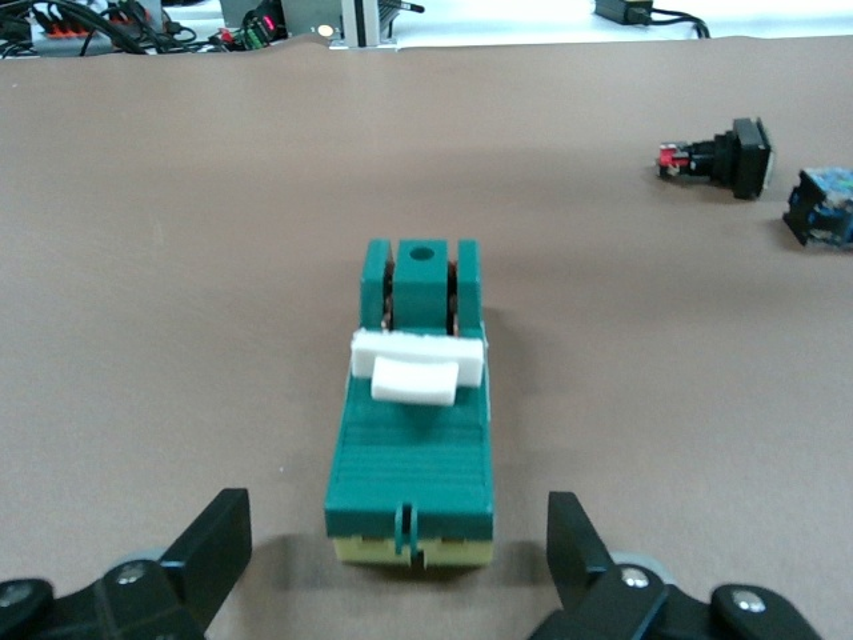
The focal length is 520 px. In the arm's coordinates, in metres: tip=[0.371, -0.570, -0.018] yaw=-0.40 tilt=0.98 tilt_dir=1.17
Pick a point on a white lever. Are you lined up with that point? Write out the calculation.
White lever: at (417, 368)
Spot straight below the gripper: (398, 521)
Offset right in the picture: about 0.008 m
Offset up in the picture: about 0.024 m
Picture right, in the arm's axes = (cos(yaw), sin(yaw)) = (cos(-0.40), sin(-0.40)) = (0.921, -0.389)
Picture up, in the arm's axes = (-sin(yaw), cos(yaw)) = (0.389, 0.921)
Move = offset right * picture right + offset up * picture up = 0.008 * (0.921, -0.389) + 0.024 * (0.389, 0.921) = (0.017, 0.019) m
New position = tip + move = (0.371, -0.570) + (0.017, 0.019) = (0.388, -0.551) m
Length of the move = sqrt(0.017^2 + 0.019^2) = 0.025 m
Lined up (within 0.02 m)? 0.025 >= 0.02, so no
